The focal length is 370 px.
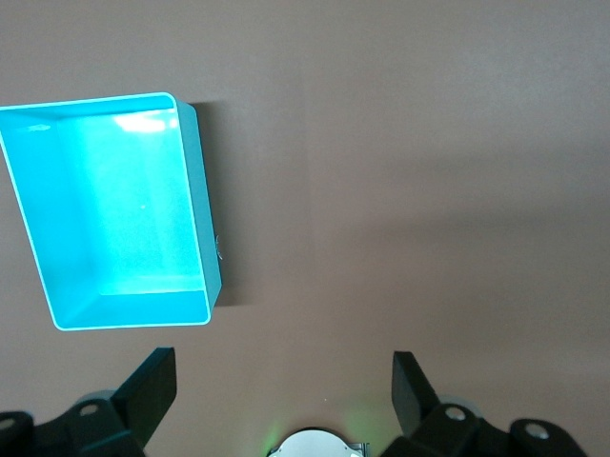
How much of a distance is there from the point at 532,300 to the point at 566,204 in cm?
16.6

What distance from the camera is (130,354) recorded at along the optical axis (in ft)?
2.214

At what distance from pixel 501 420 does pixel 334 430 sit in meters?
0.312

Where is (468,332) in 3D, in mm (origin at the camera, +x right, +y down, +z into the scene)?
(277, 173, 635)

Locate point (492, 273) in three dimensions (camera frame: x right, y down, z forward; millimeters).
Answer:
(303, 68, 605)

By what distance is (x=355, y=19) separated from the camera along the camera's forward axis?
51.3 centimetres

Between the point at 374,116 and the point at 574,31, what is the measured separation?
29.2 cm

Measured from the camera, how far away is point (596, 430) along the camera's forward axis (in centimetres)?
67.8

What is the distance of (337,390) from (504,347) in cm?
30.5

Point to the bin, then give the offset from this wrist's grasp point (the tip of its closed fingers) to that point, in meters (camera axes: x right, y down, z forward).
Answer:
(115, 205), offset (-0.303, -0.107, 0.435)

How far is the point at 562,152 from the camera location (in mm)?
550

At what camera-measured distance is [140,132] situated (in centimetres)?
56.6

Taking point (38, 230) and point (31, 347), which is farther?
point (31, 347)

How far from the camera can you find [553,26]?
0.506 meters

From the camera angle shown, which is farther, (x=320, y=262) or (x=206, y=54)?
(x=320, y=262)

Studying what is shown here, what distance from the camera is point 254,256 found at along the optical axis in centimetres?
61.3

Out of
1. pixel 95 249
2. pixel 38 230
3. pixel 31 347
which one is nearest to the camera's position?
pixel 38 230

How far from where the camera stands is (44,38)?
1.758 ft
